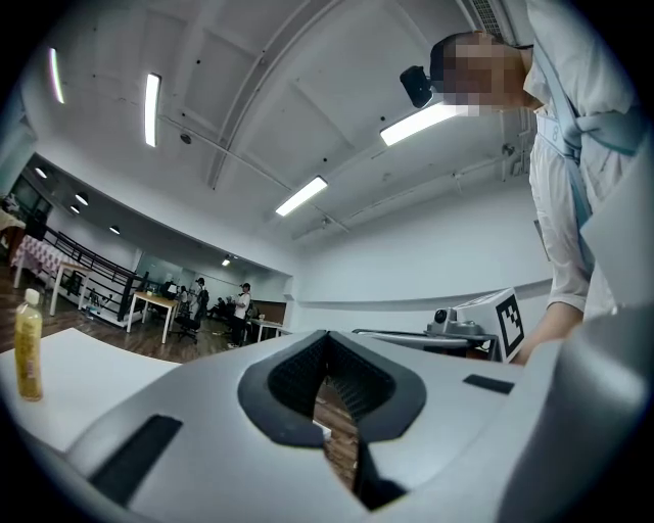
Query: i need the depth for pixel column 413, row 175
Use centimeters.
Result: 220.2 cm
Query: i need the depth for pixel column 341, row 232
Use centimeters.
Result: 369.0 cm
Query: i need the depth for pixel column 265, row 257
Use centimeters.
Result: 377.9 cm
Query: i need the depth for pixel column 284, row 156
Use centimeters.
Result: 233.8 cm
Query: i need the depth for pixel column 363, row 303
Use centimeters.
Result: 278.6 cm
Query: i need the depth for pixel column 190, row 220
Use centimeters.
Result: 263.1 cm
